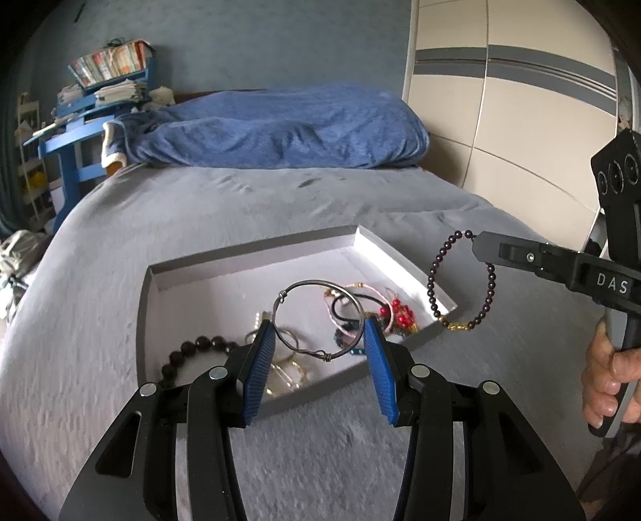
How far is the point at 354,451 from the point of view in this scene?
0.452 feet

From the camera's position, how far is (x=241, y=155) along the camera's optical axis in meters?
0.812

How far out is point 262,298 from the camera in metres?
0.262

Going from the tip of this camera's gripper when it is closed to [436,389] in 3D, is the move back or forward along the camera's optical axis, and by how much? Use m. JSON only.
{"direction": "back", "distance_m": 0.065}

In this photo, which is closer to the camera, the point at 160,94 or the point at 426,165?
the point at 160,94

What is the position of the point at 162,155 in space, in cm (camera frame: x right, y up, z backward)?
(-57.8, 40.3, -70.5)

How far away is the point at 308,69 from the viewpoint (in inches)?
52.13

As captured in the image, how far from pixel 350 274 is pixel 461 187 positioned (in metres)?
1.472

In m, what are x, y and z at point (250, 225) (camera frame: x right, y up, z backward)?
(-0.121, 0.069, -0.411)

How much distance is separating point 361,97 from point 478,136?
792mm

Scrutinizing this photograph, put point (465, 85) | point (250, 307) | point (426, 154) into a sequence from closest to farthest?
point (250, 307) < point (426, 154) < point (465, 85)

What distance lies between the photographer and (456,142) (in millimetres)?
1313

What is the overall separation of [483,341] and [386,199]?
44.9 centimetres

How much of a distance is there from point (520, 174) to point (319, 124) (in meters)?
1.079

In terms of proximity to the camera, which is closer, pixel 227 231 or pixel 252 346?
pixel 252 346

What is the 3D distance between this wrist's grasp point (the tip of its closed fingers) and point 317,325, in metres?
0.111

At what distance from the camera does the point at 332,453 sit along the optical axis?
0.448 ft

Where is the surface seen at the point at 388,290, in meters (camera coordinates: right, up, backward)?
(0.082, -0.031, -0.291)

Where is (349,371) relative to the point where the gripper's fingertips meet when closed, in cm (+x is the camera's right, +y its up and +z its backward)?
(2.1, -4.2, -3.5)

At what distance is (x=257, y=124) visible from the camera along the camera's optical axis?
0.813m

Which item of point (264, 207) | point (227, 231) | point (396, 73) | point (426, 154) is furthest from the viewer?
point (396, 73)

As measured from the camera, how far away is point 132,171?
0.604m

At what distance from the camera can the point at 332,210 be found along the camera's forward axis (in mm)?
498

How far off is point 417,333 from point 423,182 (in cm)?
79.1

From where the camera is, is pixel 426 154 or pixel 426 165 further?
pixel 426 165

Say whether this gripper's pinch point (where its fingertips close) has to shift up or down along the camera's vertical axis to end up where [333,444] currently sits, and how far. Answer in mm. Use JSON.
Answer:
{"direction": "down", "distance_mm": 93}

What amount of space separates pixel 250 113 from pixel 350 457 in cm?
115.0
